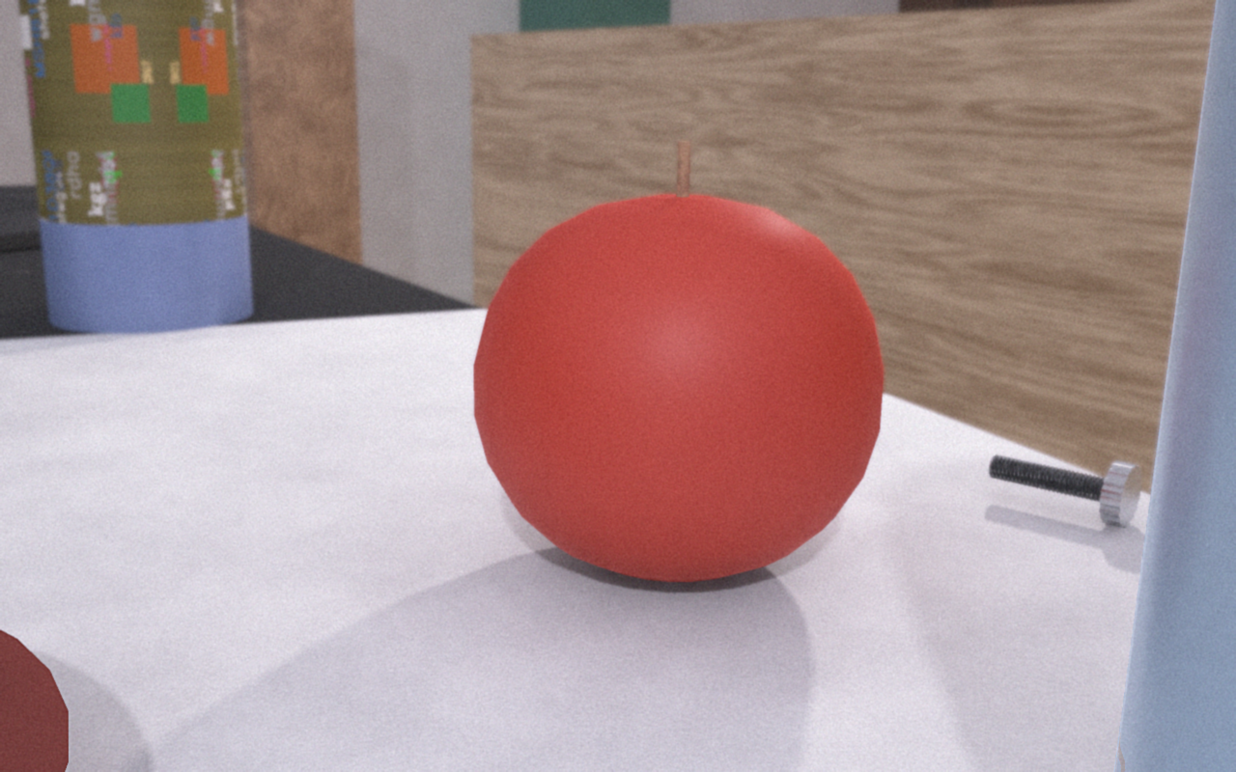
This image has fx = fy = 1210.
<question>How distant is the spot at x=578, y=201 from the spot at x=801, y=235? Measure in mm.</question>
<answer>approximately 890 mm</answer>
<question>checking depth order, the bolt near x=1107, y=490 or the spot at x=575, y=133 nearer the camera?</question>
<answer>the bolt near x=1107, y=490</answer>
<question>Distance, the spot at x=89, y=182 to the spot at x=669, y=556? Measure in mm.</question>
<answer>approximately 317 mm</answer>
<question>Does the camera see the spot at x=89, y=182 at a greater distance than the spot at x=194, y=444?</question>
<answer>yep</answer>
<question>Okay, the spot at x=1133, y=89 versus the spot at x=669, y=556: which one's closer to the camera?</question>
<answer>the spot at x=669, y=556</answer>
<question>Need the closer of the spot at x=578, y=201 and the spot at x=801, y=235 to the camera.</question>
<answer>the spot at x=801, y=235</answer>
<question>Could you work out the distance between the bolt near x=1107, y=490 and the spot at x=575, y=133? Measure in mm.</question>
<answer>approximately 874 mm</answer>
